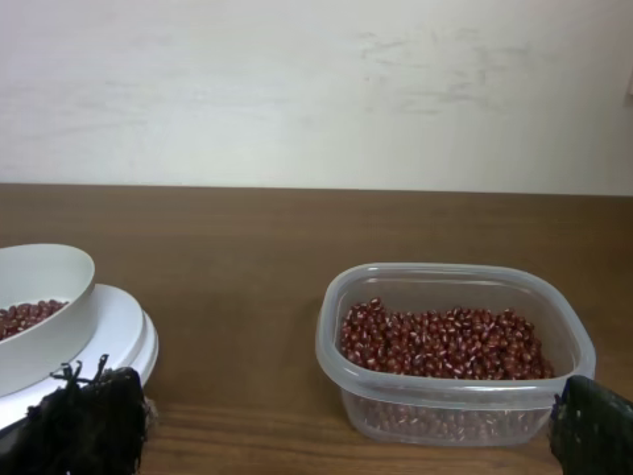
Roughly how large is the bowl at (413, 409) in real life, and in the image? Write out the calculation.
Physical span ≈ 15.5 cm
Edges: (317, 354), (594, 354)
Span in pixels = 594 - 317 = 277 px
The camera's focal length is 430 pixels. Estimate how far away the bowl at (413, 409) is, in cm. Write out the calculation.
Depth = focal length × physical span / span in pixels = 430 × 15.5 / 277 = 24.1 cm
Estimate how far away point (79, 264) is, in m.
0.306
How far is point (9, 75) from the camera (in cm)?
57.1
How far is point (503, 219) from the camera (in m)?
0.546
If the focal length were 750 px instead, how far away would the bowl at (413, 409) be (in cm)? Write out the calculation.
Depth = focal length × physical span / span in pixels = 750 × 15.5 / 277 = 42.0 cm
